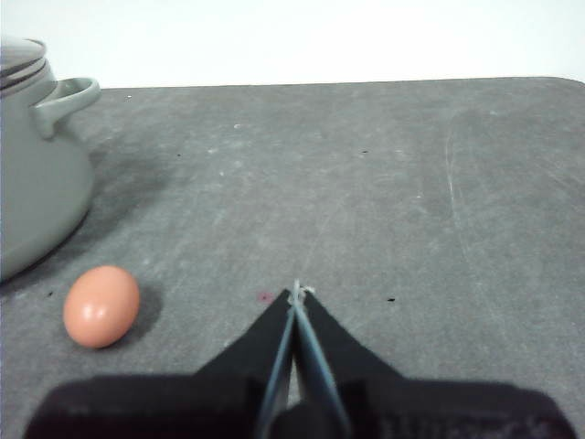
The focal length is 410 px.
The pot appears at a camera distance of 29.8 cm.
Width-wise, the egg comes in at 4.3 cm.
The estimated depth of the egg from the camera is 24.7 cm.
